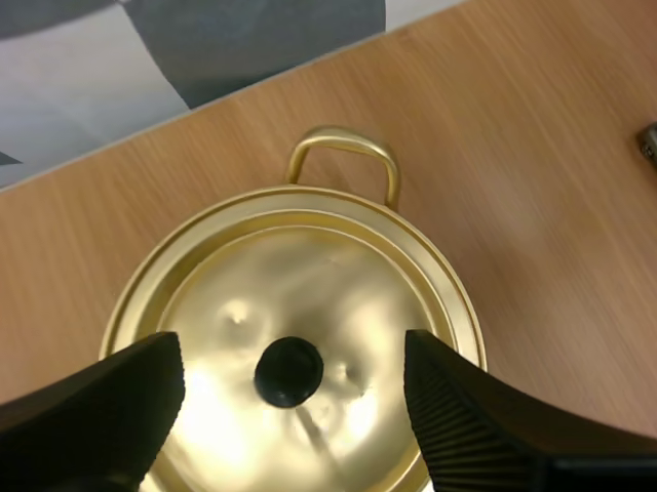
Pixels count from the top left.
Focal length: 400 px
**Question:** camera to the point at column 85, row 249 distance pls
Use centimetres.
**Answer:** ~25.4 cm

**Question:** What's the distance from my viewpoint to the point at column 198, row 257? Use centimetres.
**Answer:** ~18.7 cm

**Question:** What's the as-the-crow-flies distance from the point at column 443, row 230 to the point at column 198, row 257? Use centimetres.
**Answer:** ~15.7 cm

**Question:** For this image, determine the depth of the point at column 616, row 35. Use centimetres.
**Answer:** ~29.7 cm

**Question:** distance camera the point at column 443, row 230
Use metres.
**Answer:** ~0.264 m

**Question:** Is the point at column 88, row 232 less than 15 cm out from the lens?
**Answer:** nope

